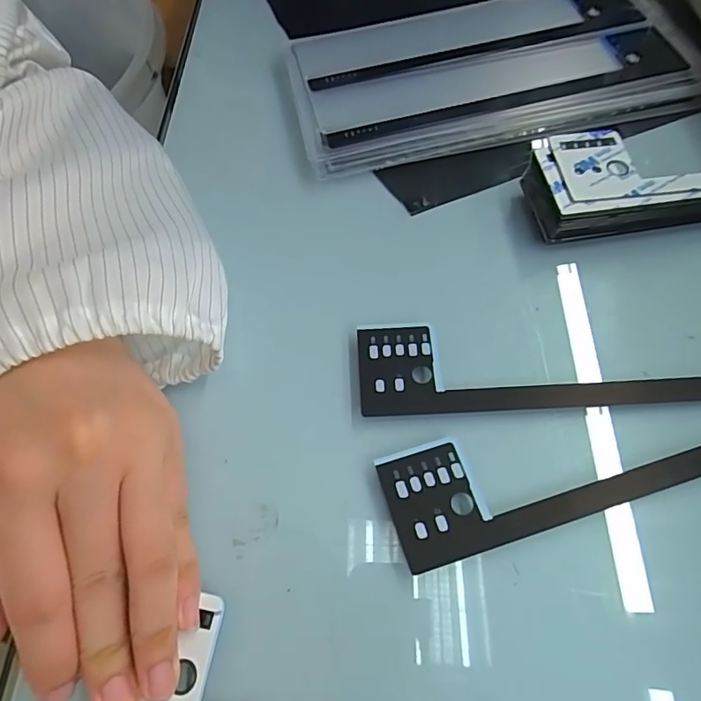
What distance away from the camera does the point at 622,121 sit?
0.287 m

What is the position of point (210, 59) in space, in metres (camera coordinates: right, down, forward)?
(-0.129, -0.269, 0.450)

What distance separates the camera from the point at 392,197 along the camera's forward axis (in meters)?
0.275

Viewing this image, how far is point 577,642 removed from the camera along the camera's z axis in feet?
0.619

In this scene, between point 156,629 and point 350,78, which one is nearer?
point 156,629

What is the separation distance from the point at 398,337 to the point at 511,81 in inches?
6.93

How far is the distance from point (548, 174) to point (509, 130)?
0.179ft

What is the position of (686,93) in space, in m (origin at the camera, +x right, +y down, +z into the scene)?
(0.196, -0.150, 0.290)

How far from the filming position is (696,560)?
0.199 metres

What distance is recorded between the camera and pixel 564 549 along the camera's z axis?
7.79 inches

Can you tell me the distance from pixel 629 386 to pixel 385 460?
0.111 metres

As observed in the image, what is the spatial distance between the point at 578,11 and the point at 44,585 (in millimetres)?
415

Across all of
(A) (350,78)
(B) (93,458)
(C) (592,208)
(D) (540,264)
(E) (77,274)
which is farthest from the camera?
(A) (350,78)

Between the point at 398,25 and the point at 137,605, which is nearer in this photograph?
the point at 137,605

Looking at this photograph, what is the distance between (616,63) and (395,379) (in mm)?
243

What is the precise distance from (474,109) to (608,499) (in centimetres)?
21.8

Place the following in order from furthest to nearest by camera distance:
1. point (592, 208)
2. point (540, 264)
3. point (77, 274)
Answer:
1. point (540, 264)
2. point (592, 208)
3. point (77, 274)

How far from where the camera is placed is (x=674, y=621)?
192mm

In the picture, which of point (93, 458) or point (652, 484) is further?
point (652, 484)

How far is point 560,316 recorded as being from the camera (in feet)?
0.958

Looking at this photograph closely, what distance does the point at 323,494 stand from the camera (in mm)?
214

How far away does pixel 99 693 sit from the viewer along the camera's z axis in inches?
6.79

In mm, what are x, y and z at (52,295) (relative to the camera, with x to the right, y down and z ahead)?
(-110, -20, 184)
